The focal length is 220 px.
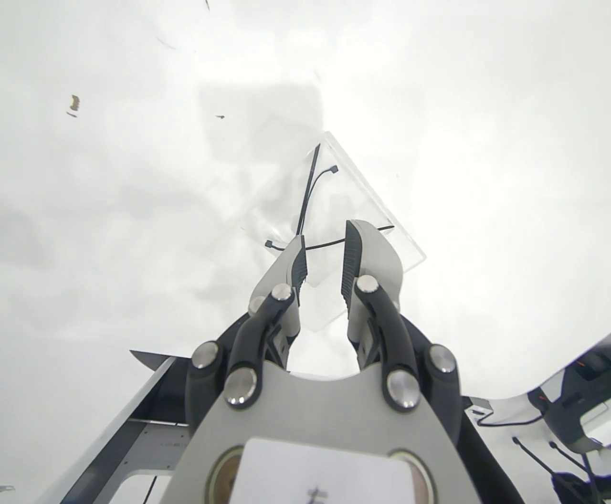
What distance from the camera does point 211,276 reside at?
0.18 metres

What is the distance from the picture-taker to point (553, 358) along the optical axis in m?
0.26

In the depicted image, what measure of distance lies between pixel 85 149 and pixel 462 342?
14.34 inches

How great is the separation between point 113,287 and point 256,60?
0.665 ft

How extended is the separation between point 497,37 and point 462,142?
52 mm

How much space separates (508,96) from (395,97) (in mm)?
68

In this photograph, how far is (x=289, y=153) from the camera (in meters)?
0.14

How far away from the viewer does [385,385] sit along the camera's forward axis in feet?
0.19

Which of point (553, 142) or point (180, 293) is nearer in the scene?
point (553, 142)

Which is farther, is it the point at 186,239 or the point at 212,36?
the point at 186,239

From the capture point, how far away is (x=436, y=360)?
0.07m

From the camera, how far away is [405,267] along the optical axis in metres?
0.18

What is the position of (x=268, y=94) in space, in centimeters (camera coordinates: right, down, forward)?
(-3.1, -8.1, 12.1)

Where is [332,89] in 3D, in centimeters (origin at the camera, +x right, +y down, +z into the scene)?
(0.5, -8.4, 12.1)

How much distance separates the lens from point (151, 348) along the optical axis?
21.1 centimetres

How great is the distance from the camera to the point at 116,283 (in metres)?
0.17
